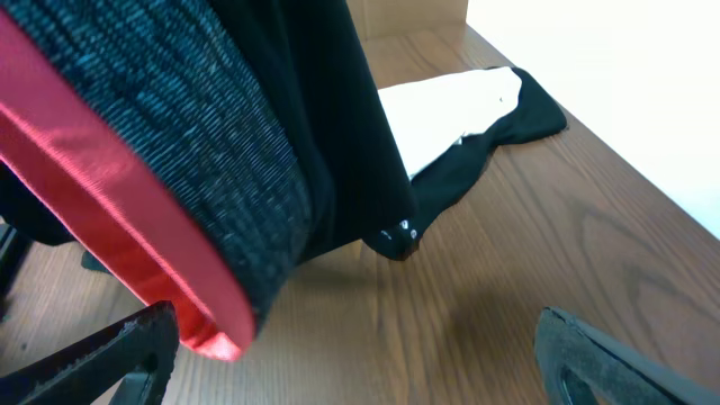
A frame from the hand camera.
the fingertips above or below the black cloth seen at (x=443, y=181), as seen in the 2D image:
below
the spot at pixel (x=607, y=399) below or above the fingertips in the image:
below
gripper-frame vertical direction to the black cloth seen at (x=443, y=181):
down
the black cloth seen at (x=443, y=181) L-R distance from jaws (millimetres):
101 right
